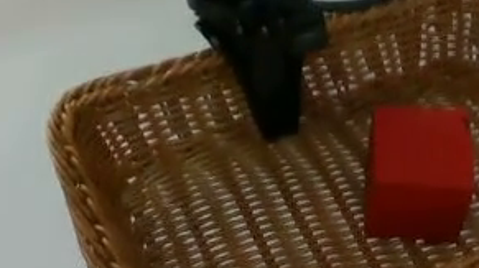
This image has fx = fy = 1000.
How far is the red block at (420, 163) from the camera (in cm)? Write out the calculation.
True size ≈ 7.9 cm
Edges: (417, 238), (423, 109)
Size in pixels = √((423 - 417)² + (238 - 109)²) = 129 px
Distance from the camera = focal length × true size / size in pixels = 1000 × 7.9 / 129 = 61.2 cm
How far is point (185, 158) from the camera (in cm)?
65.5
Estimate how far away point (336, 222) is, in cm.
62.5
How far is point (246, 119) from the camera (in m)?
0.665
